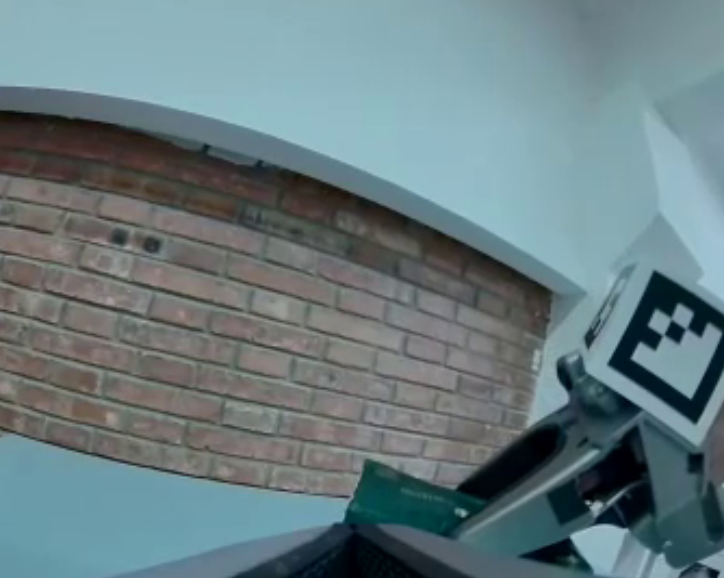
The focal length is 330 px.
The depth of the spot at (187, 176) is 64.7 cm.
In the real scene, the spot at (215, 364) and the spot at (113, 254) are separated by 30.3 cm, point to point.
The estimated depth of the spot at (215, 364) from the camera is 59.5 cm.
